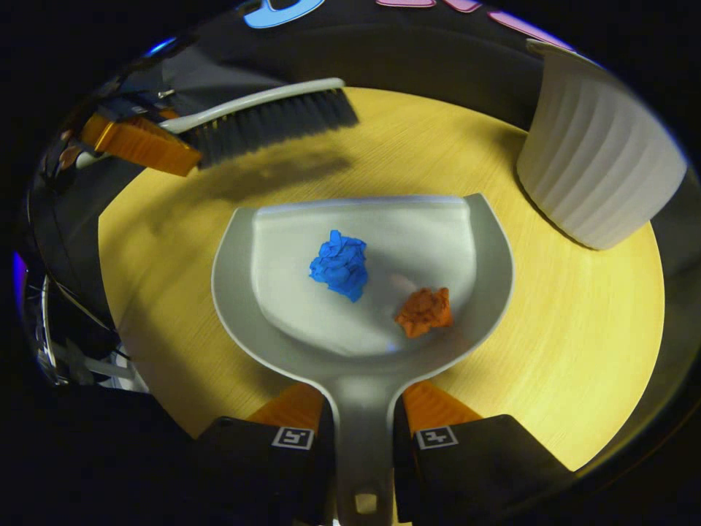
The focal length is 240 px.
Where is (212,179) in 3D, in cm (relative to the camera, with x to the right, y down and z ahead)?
(-19.4, -13.3, 26.6)

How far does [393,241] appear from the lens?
0.514 ft

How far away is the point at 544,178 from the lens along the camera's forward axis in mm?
144

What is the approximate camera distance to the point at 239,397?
12.8 cm

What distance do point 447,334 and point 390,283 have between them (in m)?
0.052

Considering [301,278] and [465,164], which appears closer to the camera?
[301,278]

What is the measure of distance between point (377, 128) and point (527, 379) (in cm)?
35.6

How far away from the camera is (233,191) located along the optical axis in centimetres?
24.0

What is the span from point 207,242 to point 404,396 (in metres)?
0.226

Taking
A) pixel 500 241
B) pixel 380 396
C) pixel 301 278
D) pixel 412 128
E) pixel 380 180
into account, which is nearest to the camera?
pixel 380 396

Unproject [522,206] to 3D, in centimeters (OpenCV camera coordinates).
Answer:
(16.8, -6.5, 17.8)

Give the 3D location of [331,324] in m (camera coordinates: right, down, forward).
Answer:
(-0.012, 0.044, 0.145)

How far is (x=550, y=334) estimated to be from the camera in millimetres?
116

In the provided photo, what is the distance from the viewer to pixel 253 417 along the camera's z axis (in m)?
0.077

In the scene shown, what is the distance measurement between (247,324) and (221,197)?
190mm

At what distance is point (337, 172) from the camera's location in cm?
22.7

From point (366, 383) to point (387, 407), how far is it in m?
0.021

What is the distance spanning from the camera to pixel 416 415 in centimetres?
7.9

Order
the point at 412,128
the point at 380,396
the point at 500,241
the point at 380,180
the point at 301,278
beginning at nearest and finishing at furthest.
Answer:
the point at 380,396 → the point at 500,241 → the point at 301,278 → the point at 380,180 → the point at 412,128

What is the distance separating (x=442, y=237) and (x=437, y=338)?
3.04 inches

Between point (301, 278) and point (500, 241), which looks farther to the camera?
point (301, 278)

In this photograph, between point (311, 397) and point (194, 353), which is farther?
point (194, 353)

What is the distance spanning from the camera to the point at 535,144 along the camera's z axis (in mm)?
139
